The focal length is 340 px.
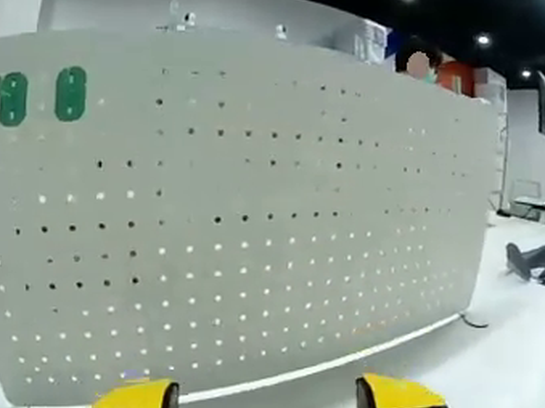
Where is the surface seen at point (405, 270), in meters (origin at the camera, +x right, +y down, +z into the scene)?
(0.180, 0.088, 0.428)

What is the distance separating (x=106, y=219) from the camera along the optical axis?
10.21 inches

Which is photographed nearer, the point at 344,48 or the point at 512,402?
the point at 512,402

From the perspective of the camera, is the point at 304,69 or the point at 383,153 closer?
the point at 304,69

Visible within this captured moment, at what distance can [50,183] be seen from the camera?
0.233m

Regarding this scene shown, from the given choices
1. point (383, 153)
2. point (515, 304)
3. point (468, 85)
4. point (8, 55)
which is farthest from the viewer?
point (468, 85)

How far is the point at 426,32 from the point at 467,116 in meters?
4.082

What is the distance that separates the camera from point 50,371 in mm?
250

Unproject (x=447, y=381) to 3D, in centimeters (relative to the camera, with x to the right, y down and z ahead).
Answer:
(23.0, 22.5, 35.4)

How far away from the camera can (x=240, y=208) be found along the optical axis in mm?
310

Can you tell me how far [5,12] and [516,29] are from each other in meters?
5.203

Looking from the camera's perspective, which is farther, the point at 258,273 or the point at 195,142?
the point at 258,273

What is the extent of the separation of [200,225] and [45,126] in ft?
0.527

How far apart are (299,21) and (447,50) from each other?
236.6cm

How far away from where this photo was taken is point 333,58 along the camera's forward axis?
0.325 m

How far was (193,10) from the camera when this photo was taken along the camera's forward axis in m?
2.506

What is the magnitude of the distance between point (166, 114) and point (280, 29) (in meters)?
2.297

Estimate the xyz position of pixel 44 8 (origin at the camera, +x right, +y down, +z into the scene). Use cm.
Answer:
(-167.8, -149.9, 180.3)

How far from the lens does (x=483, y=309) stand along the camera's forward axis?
552mm

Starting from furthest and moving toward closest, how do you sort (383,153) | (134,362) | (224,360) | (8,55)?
(383,153)
(224,360)
(134,362)
(8,55)

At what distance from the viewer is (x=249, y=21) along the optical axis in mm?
2744

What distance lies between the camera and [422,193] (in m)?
0.414

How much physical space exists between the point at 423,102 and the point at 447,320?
0.376m
